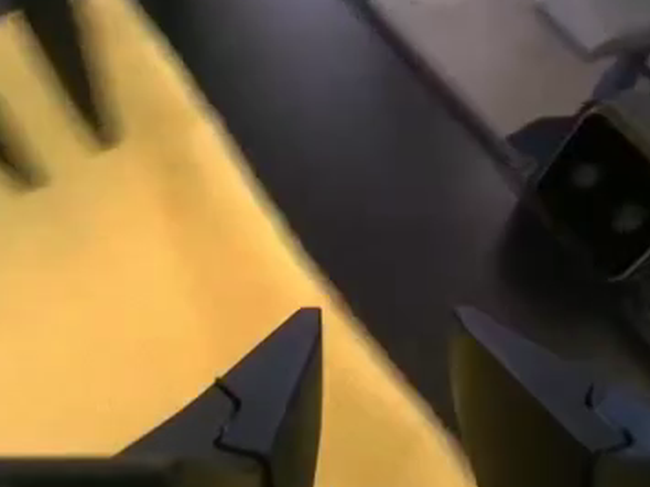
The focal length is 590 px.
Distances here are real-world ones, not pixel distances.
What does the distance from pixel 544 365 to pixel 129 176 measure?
0.446 ft

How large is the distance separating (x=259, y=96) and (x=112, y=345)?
0.107m

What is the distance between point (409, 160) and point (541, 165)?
0.146 feet

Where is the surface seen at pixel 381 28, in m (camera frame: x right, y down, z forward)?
(0.025, -0.094, 0.256)

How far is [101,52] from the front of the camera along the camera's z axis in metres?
0.203

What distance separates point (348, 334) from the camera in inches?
6.24

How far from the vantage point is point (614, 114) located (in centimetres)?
16.7

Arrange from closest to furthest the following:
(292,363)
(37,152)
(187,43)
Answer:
(292,363)
(37,152)
(187,43)

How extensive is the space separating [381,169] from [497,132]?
0.184 feet

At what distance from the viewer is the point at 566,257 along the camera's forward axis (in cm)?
18.9

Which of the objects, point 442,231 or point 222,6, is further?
point 222,6

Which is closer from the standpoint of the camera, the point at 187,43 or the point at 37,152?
the point at 37,152

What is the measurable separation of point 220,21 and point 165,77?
5.3 cm

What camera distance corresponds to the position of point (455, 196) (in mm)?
202

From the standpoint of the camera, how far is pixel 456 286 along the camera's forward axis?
7.06 inches

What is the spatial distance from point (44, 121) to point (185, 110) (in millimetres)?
43

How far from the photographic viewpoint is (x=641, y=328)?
18.1cm

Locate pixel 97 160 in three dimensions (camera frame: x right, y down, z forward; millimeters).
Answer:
(-68, -25, 178)

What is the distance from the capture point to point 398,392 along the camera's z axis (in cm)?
15.1

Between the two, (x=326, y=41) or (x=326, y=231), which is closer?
(x=326, y=231)

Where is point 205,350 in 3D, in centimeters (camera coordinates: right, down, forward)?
(-3.0, 2.7, 15.1)

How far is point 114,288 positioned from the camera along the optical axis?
155 millimetres

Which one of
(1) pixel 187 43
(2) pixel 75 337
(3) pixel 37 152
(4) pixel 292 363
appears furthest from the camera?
(1) pixel 187 43
